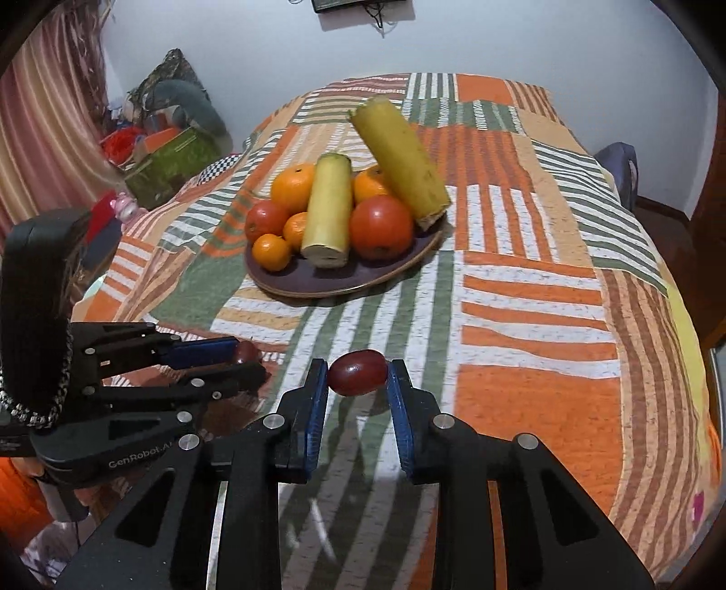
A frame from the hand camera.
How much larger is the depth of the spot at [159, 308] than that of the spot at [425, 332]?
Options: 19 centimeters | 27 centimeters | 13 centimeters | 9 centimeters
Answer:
9 centimeters
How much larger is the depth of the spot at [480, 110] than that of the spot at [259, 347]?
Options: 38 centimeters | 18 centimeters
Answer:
18 centimeters
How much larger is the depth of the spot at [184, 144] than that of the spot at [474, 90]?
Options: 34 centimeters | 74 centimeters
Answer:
74 centimeters
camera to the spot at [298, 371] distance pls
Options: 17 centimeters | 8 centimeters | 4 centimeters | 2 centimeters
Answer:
17 centimeters
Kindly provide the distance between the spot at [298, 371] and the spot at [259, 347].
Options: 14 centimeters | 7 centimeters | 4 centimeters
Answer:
4 centimeters
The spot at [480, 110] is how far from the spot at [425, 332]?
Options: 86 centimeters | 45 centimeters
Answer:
45 centimeters
